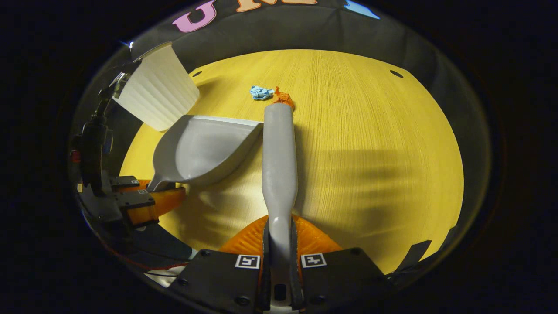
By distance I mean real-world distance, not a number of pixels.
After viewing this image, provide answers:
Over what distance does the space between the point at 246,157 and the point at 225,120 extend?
0.096 m

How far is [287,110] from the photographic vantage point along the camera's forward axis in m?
0.138

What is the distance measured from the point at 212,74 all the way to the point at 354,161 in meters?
0.484

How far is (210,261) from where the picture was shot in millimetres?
61

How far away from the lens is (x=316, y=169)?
6.31 inches

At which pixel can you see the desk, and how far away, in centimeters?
(370,144), 15.5 centimeters

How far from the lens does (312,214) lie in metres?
0.145

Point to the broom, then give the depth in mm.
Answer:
(279, 161), 121 mm

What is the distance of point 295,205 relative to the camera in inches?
5.99

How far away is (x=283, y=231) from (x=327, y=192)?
0.073 m

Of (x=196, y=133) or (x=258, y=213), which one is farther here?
(x=196, y=133)

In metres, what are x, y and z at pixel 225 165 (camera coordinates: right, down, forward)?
(-0.059, -0.007, 0.160)

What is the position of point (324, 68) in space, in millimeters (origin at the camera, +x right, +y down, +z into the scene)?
(108, -254, 226)

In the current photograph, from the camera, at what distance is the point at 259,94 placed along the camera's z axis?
21.6cm

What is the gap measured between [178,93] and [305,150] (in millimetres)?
315

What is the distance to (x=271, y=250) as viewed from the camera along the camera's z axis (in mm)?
99

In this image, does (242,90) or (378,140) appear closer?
(378,140)

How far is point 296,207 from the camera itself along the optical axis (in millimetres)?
151
